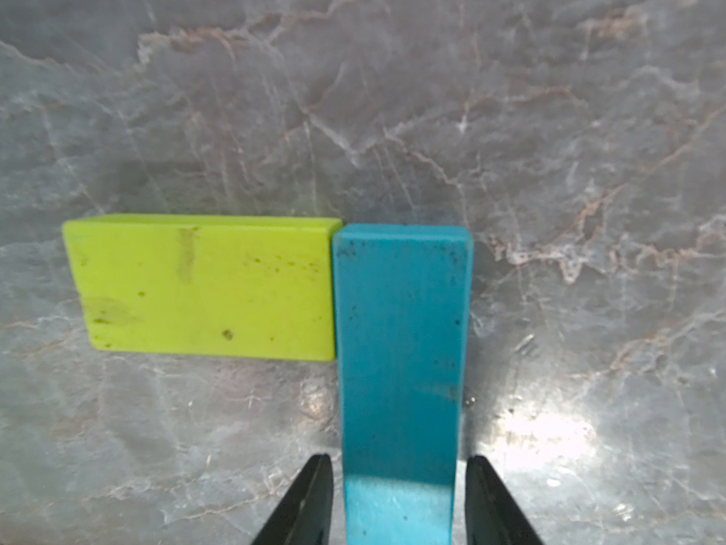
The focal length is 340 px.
Fingertips to the teal block at x=401, y=331: how far? Give it in inches.
Answer: 1.8 inches
Which vertical adjustment, up or down in the camera picture, aims the jaws straight at the lime block at x=204, y=289?
Answer: up
Along the tool's pointing axis, how far past the tip is the lime block at x=204, y=289? Give it in inches.
Answer: 0.2 inches
